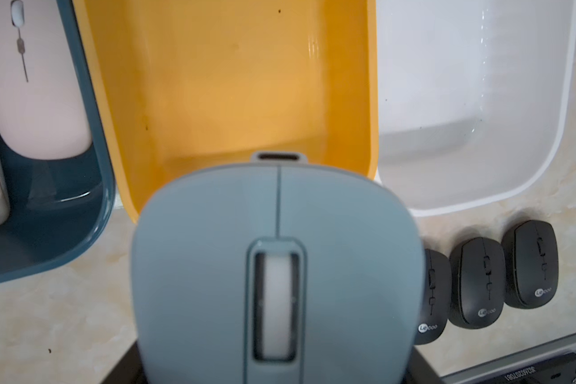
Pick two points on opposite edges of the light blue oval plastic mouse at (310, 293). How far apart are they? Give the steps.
Actual span ≈ 5.3 cm
Edges: (133, 293), (422, 293)
Apparent span = 422 − 133 = 289 px
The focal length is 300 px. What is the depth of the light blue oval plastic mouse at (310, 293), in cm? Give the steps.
Distance from the camera = focal length × actual span / apparent span = 300 × 5.3 / 289 = 5.5 cm
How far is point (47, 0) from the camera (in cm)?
18.4
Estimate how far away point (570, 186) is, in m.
0.338
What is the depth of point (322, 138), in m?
0.255
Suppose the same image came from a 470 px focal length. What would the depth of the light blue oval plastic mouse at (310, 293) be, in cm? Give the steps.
Distance from the camera = focal length × actual span / apparent span = 470 × 5.3 / 289 = 8.6 cm
